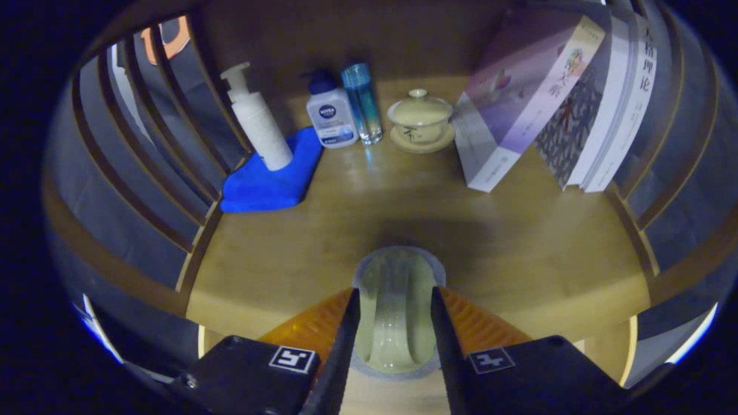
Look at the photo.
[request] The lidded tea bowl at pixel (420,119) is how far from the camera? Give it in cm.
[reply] 25.3 centimetres
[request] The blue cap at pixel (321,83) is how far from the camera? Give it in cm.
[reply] 25.8 centimetres
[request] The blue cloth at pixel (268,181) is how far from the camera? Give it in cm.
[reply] 29.4 centimetres
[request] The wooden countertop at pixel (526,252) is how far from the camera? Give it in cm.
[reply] 18.1 centimetres
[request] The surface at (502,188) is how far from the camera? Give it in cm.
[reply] 23.6 centimetres
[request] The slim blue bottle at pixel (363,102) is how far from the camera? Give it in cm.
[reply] 27.8 centimetres
